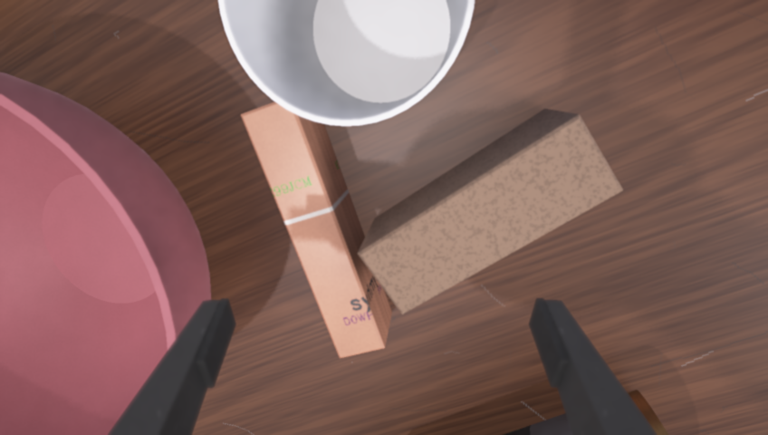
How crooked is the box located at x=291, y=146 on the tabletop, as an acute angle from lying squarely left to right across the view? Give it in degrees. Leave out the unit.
71
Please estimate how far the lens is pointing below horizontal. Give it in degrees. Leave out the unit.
72
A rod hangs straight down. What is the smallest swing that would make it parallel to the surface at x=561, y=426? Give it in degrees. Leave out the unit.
14
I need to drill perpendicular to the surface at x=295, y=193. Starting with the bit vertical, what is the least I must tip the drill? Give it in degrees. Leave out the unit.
0
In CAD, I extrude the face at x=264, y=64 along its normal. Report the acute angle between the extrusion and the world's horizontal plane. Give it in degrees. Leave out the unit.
1
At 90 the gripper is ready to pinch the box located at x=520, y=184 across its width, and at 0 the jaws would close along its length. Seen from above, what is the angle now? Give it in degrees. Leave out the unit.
35
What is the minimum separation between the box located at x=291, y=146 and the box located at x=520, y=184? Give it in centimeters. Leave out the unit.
0.6
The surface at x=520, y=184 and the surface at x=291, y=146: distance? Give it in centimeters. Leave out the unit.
6.8
